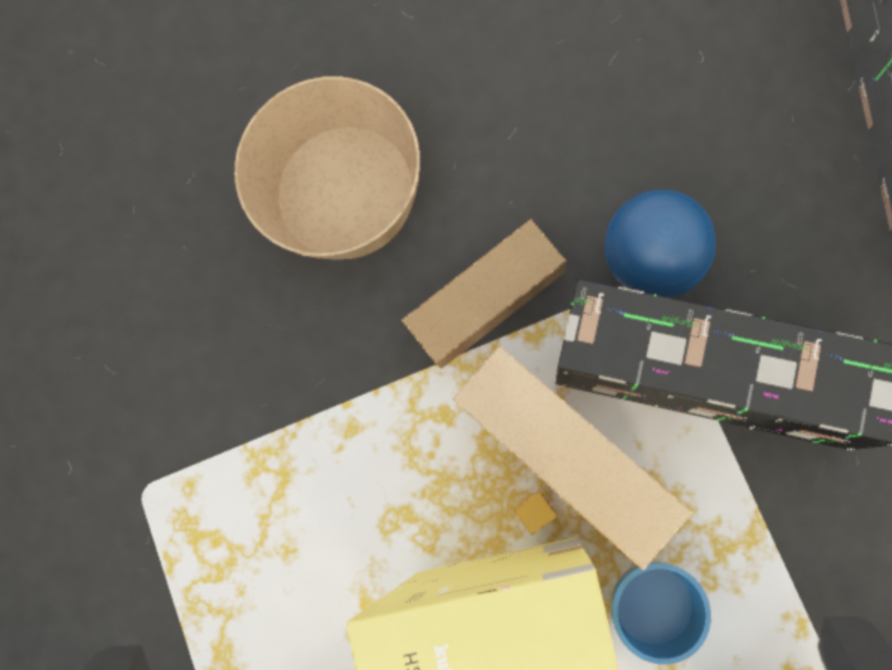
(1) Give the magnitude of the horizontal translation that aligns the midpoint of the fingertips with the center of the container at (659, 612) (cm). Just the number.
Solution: 8.2
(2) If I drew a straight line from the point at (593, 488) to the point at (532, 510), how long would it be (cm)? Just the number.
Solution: 4.1
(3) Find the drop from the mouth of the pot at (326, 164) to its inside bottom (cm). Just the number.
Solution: 4.3
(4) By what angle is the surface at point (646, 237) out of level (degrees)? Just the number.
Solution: 23
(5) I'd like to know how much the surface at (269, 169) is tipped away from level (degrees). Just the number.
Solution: 75
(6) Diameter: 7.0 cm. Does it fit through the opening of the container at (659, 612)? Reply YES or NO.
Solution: NO.
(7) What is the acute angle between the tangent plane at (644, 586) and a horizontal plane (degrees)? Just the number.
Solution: 0
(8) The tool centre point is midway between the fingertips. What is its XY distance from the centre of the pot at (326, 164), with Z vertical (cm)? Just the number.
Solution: 23.4
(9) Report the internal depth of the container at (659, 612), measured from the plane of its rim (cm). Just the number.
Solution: 2.9
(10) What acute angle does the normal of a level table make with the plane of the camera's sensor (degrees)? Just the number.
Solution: 77
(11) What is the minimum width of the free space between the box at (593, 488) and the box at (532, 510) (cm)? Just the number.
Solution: 0.5
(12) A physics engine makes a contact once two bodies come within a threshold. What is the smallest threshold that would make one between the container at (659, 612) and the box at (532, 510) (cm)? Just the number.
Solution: 4.8
